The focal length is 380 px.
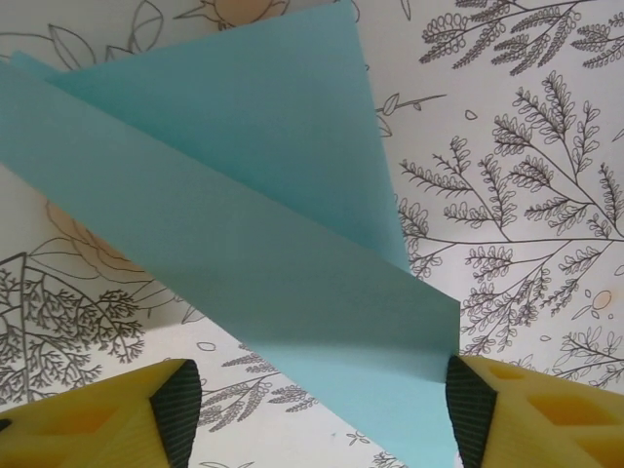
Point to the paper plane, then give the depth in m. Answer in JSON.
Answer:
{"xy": [253, 224], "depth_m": 0.085}

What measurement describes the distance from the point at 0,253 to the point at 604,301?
0.204 m

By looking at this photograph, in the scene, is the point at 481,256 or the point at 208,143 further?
the point at 481,256

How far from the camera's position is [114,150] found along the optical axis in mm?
79

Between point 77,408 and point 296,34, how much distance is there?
9.2 centimetres

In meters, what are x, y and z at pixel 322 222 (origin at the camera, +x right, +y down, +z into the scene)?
(0.002, -0.003, 0.106)

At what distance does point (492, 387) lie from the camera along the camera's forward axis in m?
0.072

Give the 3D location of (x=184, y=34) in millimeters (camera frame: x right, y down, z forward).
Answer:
(-29, -45, 85)

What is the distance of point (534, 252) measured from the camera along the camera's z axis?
0.438 feet

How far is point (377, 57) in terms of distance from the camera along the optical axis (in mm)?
97

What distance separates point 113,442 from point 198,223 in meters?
0.044

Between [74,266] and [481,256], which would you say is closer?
[74,266]

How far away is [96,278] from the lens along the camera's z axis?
0.098 m

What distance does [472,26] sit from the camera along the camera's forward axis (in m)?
0.101

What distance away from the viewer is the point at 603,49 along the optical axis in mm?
113

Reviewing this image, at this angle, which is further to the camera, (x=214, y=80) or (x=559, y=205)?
(x=559, y=205)

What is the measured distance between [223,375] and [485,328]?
0.095 metres

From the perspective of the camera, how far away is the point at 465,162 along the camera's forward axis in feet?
0.375
